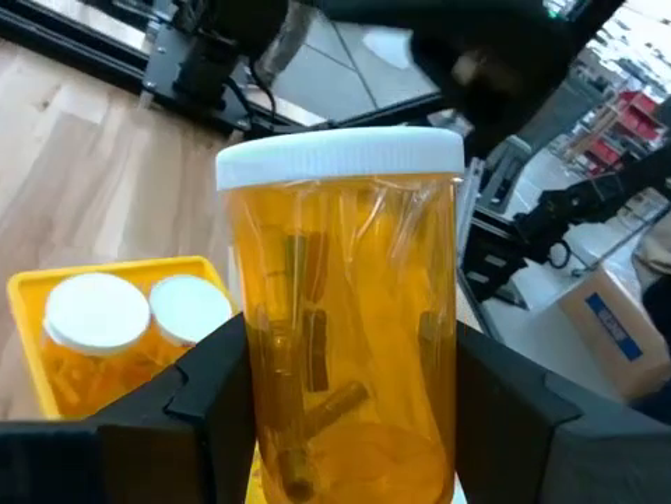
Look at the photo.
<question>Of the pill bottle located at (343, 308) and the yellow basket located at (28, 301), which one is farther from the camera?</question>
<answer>The yellow basket</answer>
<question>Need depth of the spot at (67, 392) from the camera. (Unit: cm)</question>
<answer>Around 22.7 cm</answer>
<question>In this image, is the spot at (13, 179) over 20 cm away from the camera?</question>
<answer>Yes</answer>
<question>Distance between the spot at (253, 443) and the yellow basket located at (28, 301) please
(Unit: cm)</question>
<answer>Around 17.4 cm</answer>
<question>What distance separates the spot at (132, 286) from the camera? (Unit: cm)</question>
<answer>Around 22.7 cm</answer>
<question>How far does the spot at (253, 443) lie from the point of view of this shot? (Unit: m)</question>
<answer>Around 0.087 m</answer>
